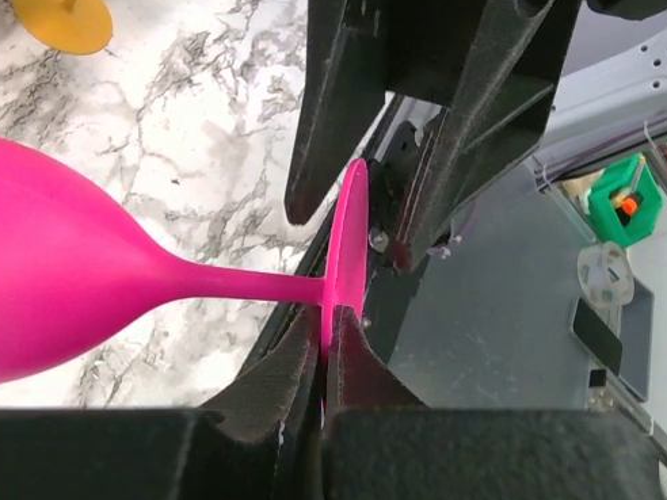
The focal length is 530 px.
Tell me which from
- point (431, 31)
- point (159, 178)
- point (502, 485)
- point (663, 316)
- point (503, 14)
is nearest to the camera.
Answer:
point (502, 485)

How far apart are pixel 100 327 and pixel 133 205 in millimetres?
308

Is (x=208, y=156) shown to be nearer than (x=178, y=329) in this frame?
No

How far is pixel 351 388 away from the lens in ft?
0.287

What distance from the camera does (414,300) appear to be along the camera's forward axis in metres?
0.617

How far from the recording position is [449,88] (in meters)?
0.201

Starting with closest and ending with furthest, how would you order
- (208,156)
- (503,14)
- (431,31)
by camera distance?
1. (503,14)
2. (431,31)
3. (208,156)

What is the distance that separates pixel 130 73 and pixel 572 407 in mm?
727

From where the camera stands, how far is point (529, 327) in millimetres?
755

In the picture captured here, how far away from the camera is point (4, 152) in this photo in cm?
14.4

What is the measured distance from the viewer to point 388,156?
65.3 centimetres

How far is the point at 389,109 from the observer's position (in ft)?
2.260

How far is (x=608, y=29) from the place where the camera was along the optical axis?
691mm

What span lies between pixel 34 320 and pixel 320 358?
0.077 metres

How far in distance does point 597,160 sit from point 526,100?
29.28 inches

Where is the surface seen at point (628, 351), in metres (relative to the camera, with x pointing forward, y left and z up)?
(2.503, -1.430, -0.493)

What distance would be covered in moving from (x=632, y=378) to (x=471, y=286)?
7.087 feet

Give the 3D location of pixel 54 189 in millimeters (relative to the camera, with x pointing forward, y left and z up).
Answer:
(145, 75, 16)

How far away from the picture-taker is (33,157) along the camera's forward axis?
149 mm

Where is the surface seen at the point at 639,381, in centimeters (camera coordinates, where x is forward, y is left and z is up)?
(236.7, -140.5, -60.5)

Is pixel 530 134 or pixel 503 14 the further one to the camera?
pixel 530 134

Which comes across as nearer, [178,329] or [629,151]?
[178,329]

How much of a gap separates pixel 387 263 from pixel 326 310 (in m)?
0.473
